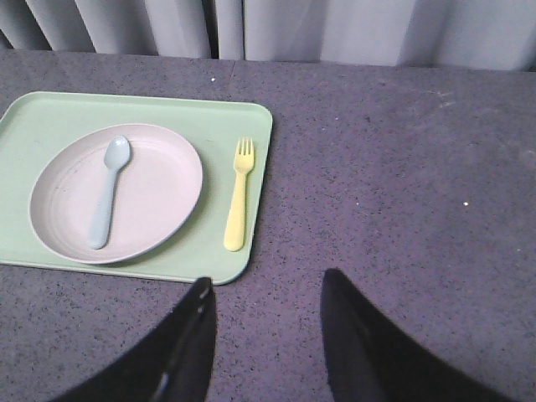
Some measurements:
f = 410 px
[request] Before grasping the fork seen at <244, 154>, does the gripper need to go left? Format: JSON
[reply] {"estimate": true}
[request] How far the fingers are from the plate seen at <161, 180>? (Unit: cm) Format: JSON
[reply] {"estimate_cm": 41.3}
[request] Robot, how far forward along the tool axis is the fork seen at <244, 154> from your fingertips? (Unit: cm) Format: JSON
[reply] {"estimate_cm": 40.8}
